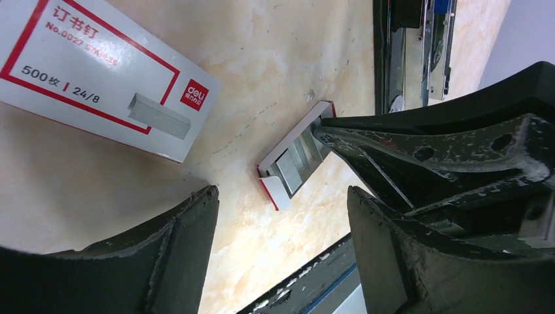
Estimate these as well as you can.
[INFO] the spot at pixel (506,114) depth value: 11.3 cm
[INFO] the spot at pixel (498,21) camera distance: 53.0 cm
[INFO] the spot at pixel (113,92) distance from lens: 9.1 cm
